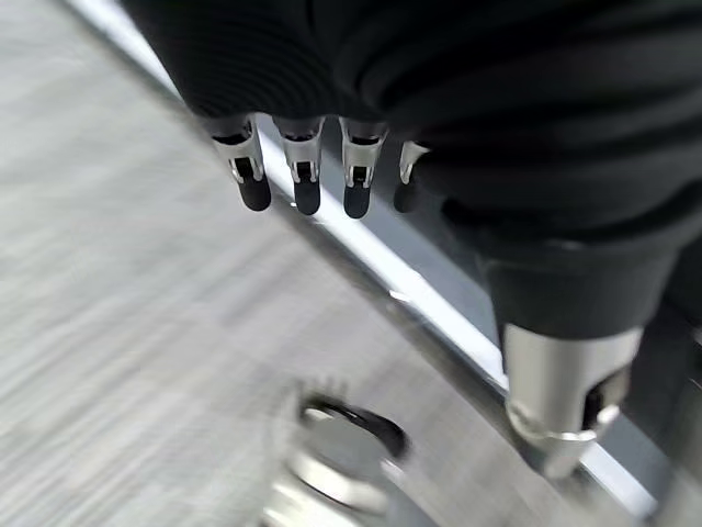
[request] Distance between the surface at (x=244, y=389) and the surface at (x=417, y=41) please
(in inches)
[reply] 23.9
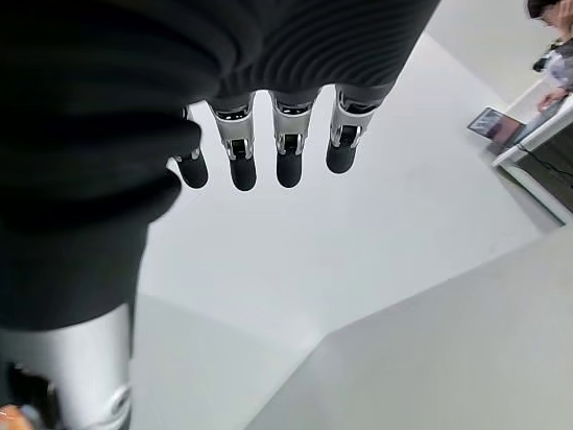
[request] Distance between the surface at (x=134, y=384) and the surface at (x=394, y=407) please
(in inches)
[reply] 24.9
